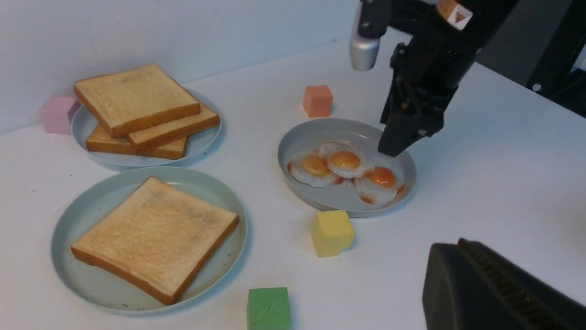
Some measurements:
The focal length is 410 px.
Input: A caption banner slides in from one edge of the photo. From which edge, bottom or top, must it come to cover the yellow cube near <332, 230> before the pink cube near <60, 107>? Format: JSON
Output: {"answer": "bottom"}
Input: In a horizontally flipped copy of this photo, which side would the pink cube near <60, 107> be on compared with the green cube near <269, 305>, right or left? Format: JSON
Output: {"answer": "right"}
Input: For a vector drawn from the pink cube near <60, 107> to the green cube near <269, 305> in image coordinates, does its horizontal component point left or right? Format: JSON
Output: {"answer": "right"}
Input: Could the gripper sweep through the whole left half of the photo and hit the grey plate near <94, 284>? Format: JSON
Output: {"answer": "yes"}
Input: Were both items moved onto the same ray from the camera without changing their distances, which would be the occluder, the green cube near <269, 305> or the pink cube near <60, 107>? Format: JSON
Output: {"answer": "the green cube"}
Input: If the green cube near <269, 305> were moved to exactly where the egg near <349, 164> is, would it look bigger in the photo? Format: JSON
Output: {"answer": "no"}
